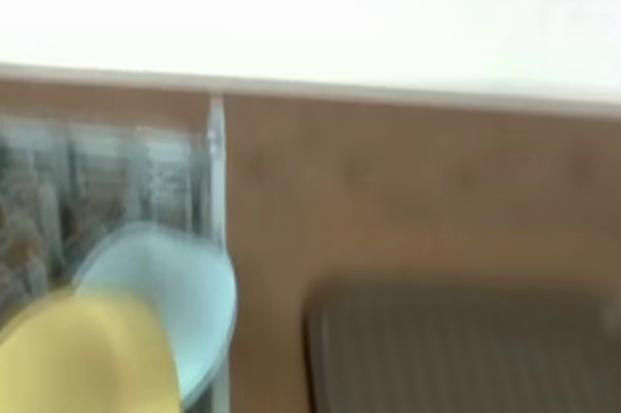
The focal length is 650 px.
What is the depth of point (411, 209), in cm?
57.5
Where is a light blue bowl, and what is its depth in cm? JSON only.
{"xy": [157, 263], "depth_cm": 36.2}
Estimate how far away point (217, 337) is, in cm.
36.6
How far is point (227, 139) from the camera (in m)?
0.582
